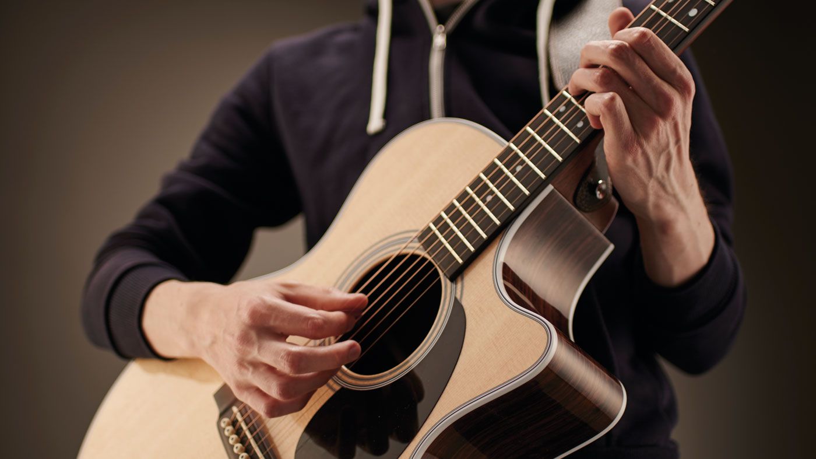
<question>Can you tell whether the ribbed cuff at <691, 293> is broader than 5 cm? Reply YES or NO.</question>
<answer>YES</answer>
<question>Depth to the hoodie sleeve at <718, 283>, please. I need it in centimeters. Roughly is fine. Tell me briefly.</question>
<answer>Roughly 71 cm from the viewpoint.</answer>
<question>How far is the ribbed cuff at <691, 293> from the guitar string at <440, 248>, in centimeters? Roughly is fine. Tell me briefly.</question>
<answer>That's roughly 26 cm.</answer>
